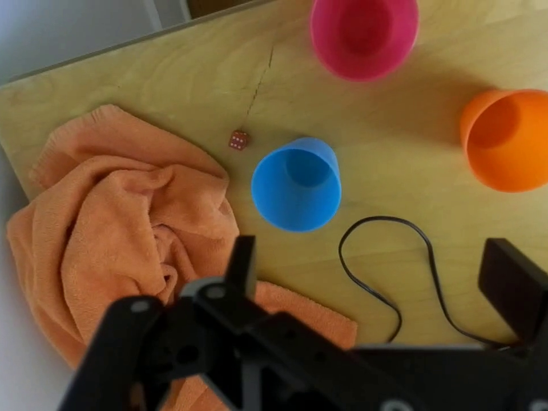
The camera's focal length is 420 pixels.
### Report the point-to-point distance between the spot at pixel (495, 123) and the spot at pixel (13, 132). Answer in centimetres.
~51.2 cm

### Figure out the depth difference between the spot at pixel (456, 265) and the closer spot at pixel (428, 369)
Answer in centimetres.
~34.5 cm

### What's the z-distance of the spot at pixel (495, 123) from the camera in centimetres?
~37.3 cm

